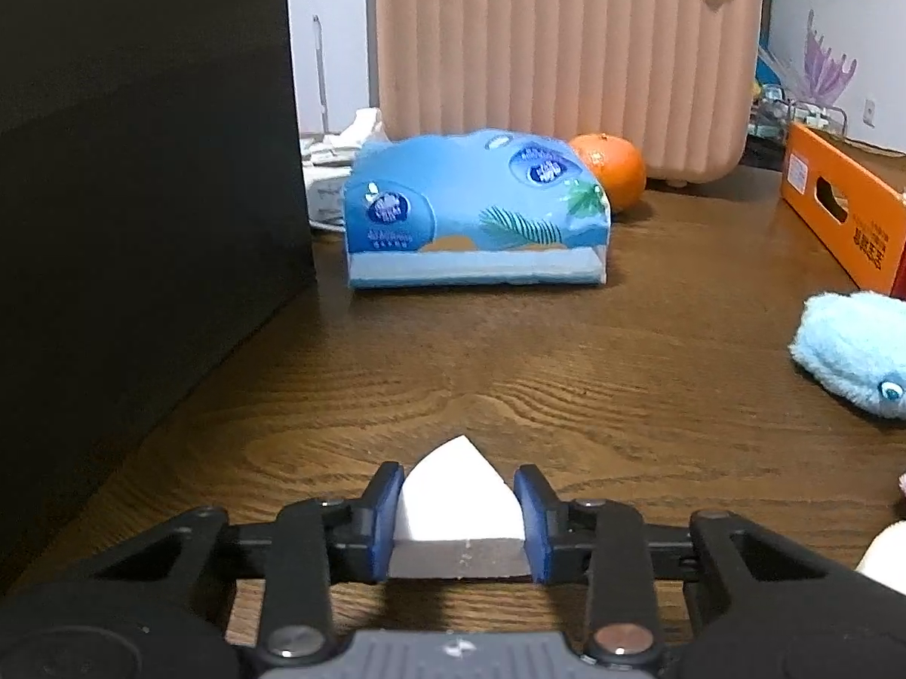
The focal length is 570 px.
**How far apart are the pink suitcase at pixel [559, 16] and the blue tissue pack at pixel [483, 206] in real space, point to point? Roughly is fine.**
About 8 inches.

**Longest visible extent of the blue tissue pack at pixel [483, 206]? Roughly is fine.**
Around 5 inches long.

**Now determine: the blue plush or the pink suitcase, which is farther from the camera?**
The pink suitcase, by depth.

